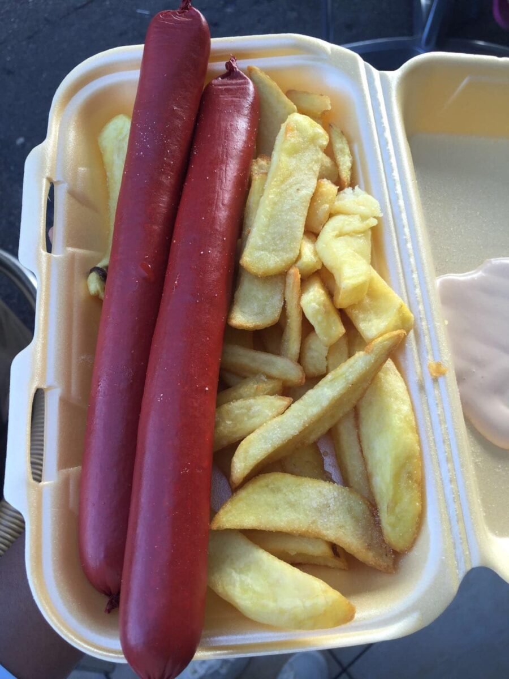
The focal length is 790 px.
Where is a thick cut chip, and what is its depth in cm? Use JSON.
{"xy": [392, 456], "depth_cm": 28.3}
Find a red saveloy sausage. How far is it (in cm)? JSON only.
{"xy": [136, 282], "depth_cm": 30.0}
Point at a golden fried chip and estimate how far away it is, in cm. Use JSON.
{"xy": [308, 514], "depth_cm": 27.8}
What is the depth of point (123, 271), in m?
0.302
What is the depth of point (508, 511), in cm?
32.5
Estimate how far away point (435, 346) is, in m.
0.312
